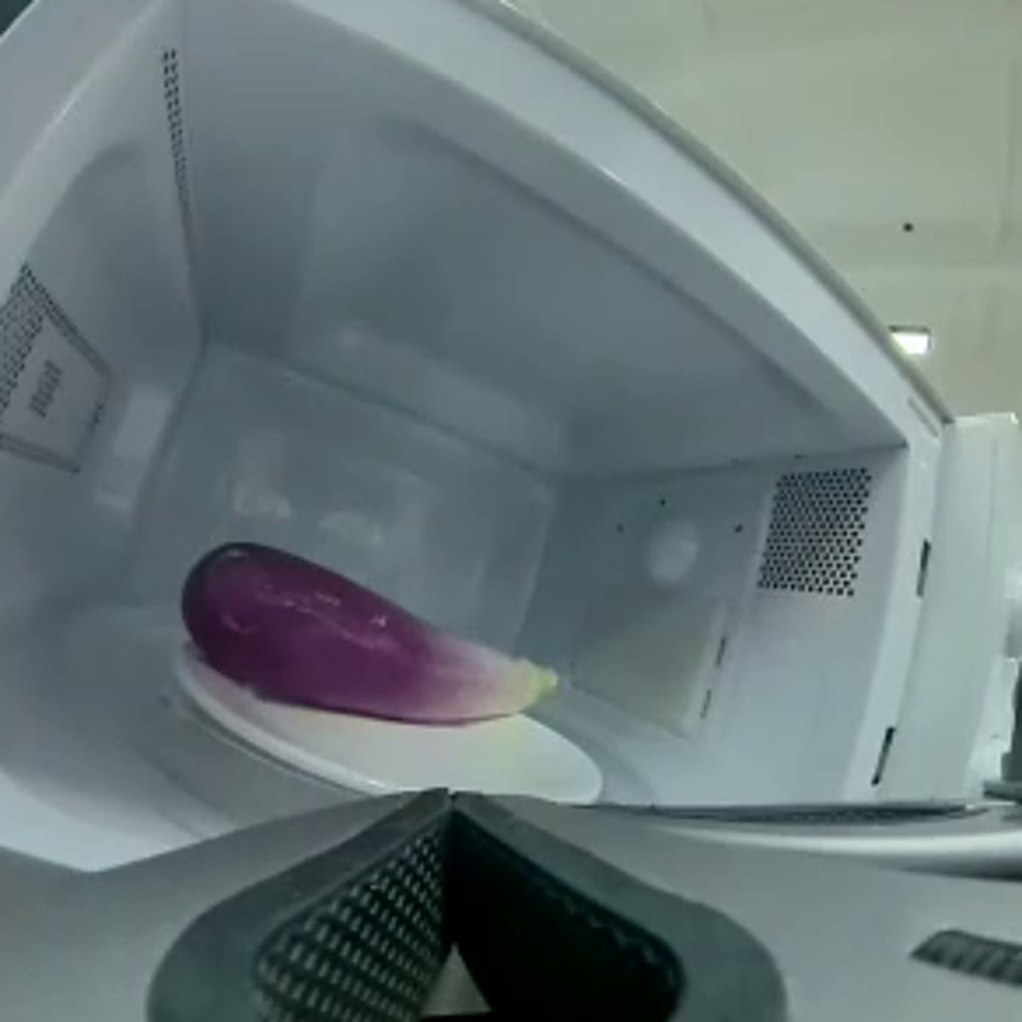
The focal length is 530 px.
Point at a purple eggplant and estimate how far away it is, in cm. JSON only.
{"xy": [285, 624], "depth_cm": 15.4}
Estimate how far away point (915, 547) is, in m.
0.175
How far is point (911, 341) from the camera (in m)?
2.314
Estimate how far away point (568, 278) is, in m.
0.163
